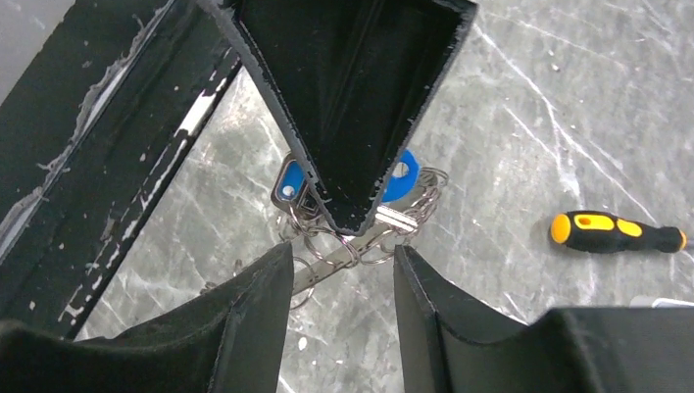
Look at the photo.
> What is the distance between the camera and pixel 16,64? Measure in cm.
29.5cm
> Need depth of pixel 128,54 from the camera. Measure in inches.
11.9in
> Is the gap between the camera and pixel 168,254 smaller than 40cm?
yes
